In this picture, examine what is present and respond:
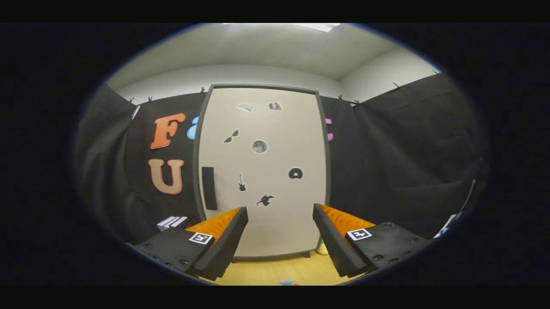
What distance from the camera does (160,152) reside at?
739 millimetres

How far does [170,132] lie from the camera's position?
2.568ft

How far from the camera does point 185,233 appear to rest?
74mm

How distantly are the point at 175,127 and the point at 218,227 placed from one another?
0.957 metres

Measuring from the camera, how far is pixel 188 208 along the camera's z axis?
73.9 centimetres

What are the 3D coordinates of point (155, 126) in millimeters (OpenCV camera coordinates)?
(-854, -187, 753)

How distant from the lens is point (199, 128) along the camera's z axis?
35.2cm

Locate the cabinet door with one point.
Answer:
(263, 171)

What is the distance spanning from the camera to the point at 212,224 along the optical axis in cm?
10.4

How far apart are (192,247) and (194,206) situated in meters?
0.863

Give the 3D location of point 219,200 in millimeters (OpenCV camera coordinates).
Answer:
(-133, 123, 339)

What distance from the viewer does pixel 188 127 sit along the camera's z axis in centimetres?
82.7

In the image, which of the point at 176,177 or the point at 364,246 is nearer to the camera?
the point at 364,246

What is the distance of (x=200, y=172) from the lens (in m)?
0.335

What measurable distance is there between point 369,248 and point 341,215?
0.202 ft

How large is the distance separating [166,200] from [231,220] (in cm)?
91.6

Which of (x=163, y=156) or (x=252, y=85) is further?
(x=163, y=156)

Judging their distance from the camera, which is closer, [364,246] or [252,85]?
[364,246]
